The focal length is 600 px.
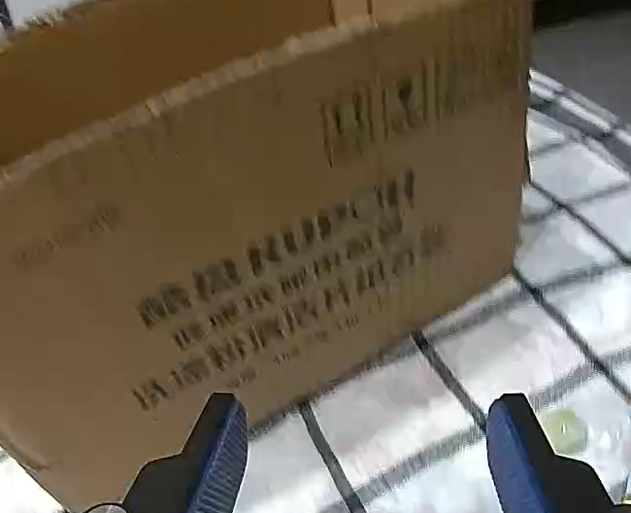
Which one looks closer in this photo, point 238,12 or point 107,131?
point 107,131

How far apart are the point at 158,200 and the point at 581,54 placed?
2.29 metres

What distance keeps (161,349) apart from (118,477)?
6.7 centimetres

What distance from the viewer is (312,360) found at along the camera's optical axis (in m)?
0.23

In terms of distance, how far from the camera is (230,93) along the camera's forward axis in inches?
5.92

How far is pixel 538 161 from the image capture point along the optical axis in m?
0.35

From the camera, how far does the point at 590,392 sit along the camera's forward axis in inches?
8.94

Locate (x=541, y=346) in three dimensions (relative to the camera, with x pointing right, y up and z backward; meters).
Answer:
(0.100, -0.040, -0.250)

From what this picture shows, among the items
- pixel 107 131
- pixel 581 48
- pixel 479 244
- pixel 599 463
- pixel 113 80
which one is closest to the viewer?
pixel 107 131

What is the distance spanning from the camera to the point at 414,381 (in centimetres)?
24.9

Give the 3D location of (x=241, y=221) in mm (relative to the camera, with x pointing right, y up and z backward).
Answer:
(-22, 10, -177)

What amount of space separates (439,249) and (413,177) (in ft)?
0.14

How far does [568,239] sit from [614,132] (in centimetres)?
11.8

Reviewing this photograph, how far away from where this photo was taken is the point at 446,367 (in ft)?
0.82

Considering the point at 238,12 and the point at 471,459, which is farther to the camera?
the point at 238,12

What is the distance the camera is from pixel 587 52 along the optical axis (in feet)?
6.71

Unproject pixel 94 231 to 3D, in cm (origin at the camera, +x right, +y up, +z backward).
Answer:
(-5.9, 0.7, -15.2)

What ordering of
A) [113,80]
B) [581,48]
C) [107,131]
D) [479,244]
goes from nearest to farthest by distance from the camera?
[107,131], [479,244], [113,80], [581,48]

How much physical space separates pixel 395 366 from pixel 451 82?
0.13 m

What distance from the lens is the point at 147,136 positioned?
5.71 inches

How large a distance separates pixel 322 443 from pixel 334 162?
0.12m

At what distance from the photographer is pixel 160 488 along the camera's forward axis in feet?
0.30

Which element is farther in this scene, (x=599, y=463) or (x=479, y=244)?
(x=479, y=244)
